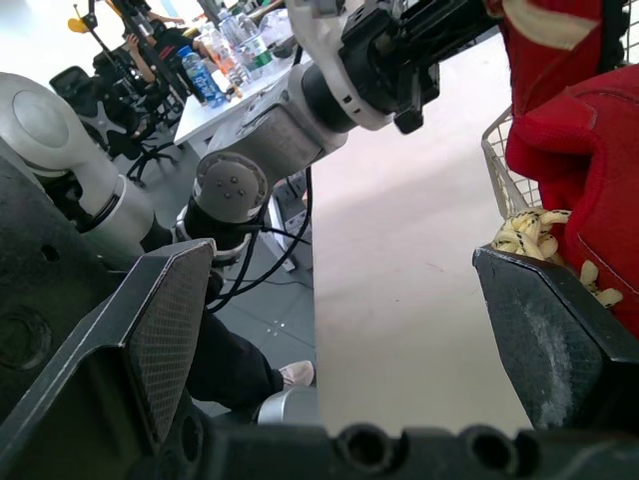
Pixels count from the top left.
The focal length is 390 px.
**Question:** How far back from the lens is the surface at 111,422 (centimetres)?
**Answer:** 6.0 cm.

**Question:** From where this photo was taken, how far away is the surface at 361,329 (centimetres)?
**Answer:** 32.5 cm.

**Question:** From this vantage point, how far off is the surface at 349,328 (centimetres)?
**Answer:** 33.3 cm.

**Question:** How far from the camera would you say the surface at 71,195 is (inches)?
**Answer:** 10.0 in.

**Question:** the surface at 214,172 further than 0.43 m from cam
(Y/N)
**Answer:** N.

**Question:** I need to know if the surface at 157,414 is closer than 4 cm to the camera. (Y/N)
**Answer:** N.

